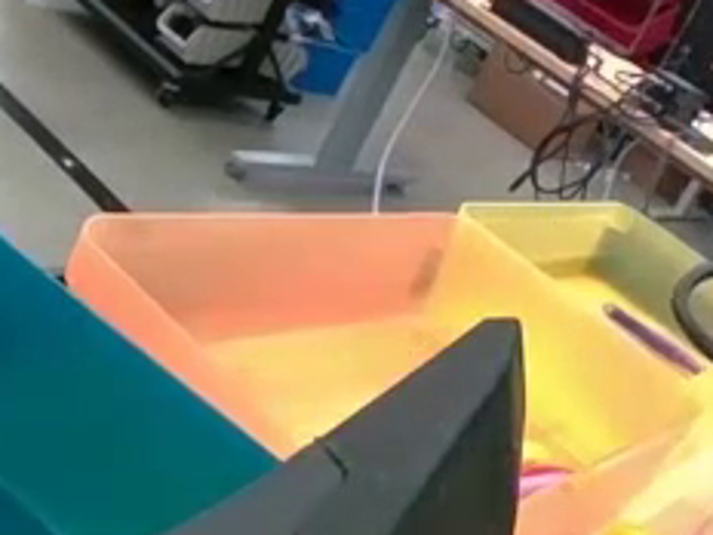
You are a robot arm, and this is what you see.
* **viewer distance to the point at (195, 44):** 3.17 m
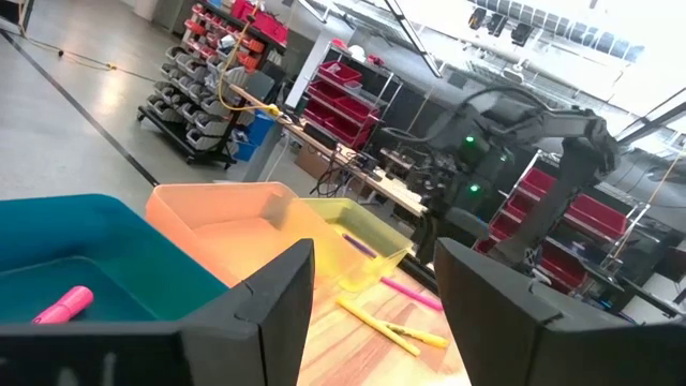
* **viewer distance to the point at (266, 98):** 2.71 m
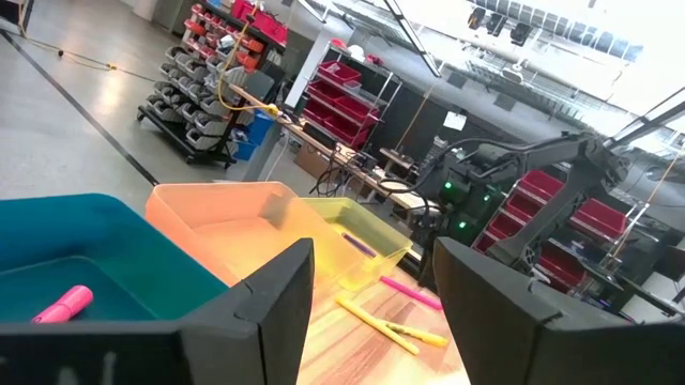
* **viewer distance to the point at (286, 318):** 0.07 m
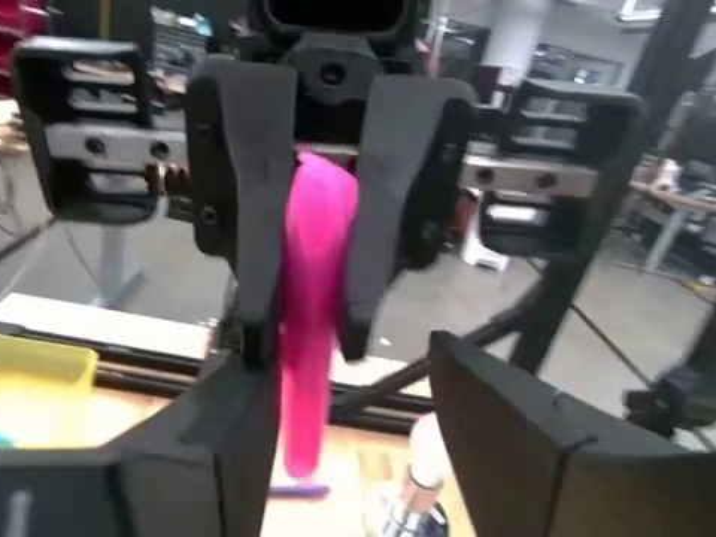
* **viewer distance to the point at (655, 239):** 5.17 m
